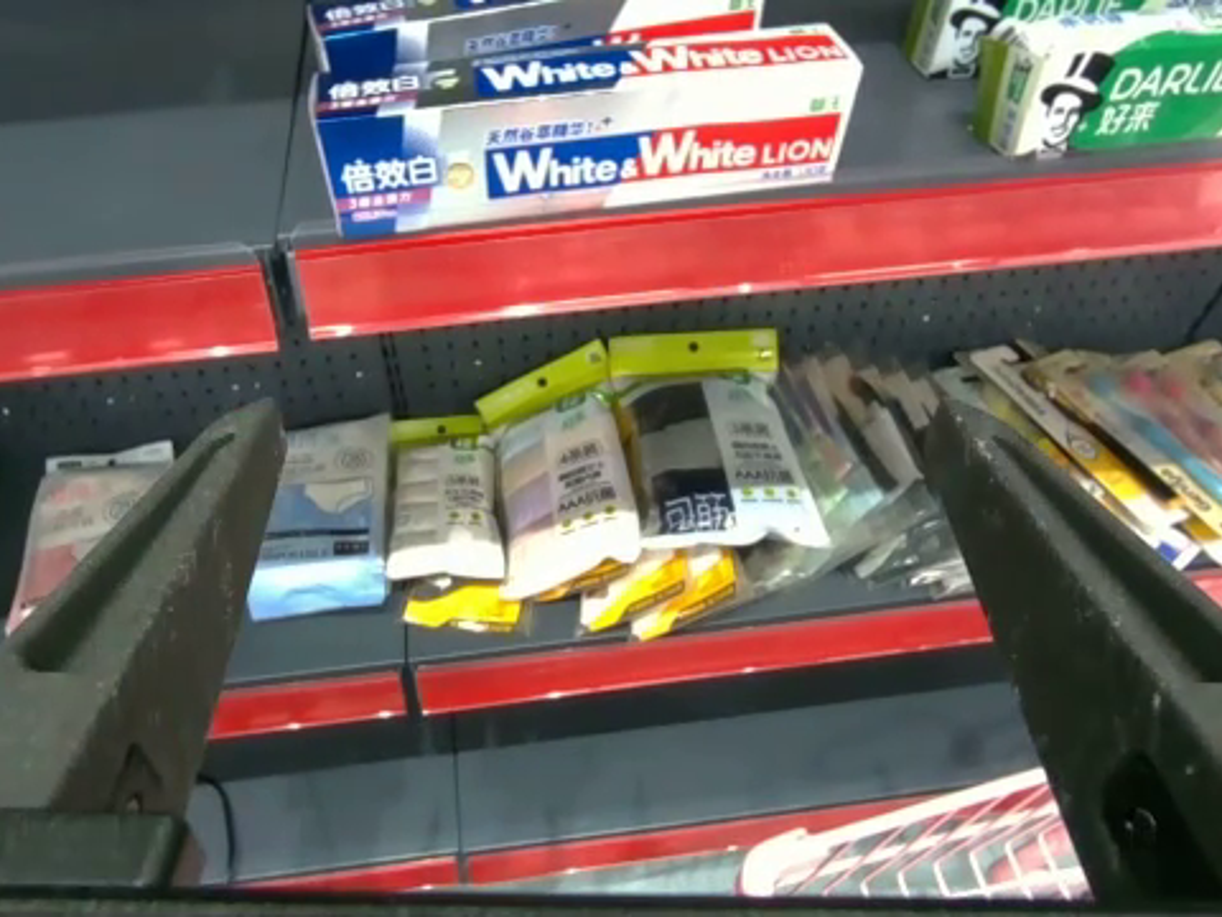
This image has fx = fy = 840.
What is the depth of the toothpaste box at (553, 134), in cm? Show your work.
True size ≈ 22.3 cm
Edge pixels: (324, 158), (851, 104)
Apparent size = sqrt((851 - 324)^2 + (158 - 104)^2) = 530 px
Distance from the camera = focal length * true size / apparent size = 840 * 22.3 / 530 = 35.3 cm
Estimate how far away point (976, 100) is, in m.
0.395
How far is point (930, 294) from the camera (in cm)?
81.0
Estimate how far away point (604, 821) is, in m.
0.946
